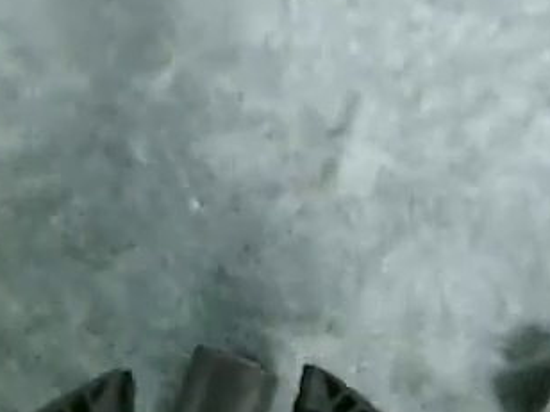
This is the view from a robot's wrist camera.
range delta point x=116, y=45 minus point x=493, y=370 - 2.9 centimeters
point x=206, y=40 range from camera - 18.6 centimeters
viewer distance to point x=158, y=314 - 16.8 centimeters
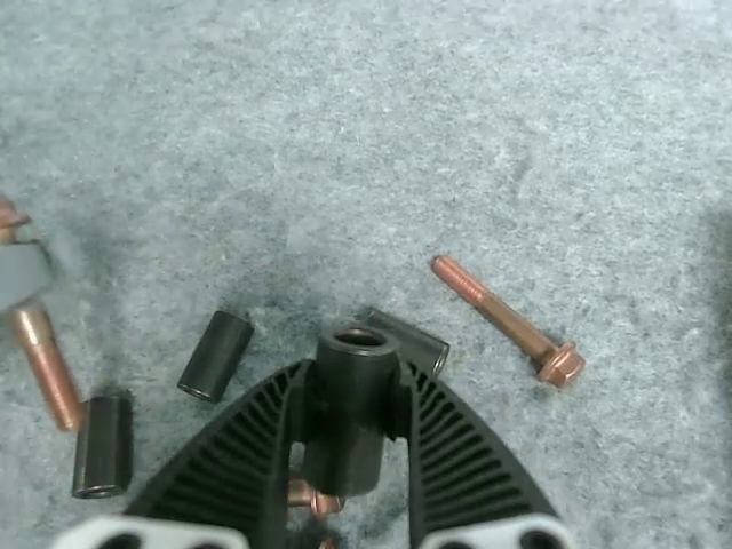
range delta point x=613, y=363 minus the black sleeve near x=351, y=399 - 9.2 centimeters
point x=345, y=173 range from camera - 26.1 centimeters
viewer distance to point x=423, y=498 - 8.4 centimeters
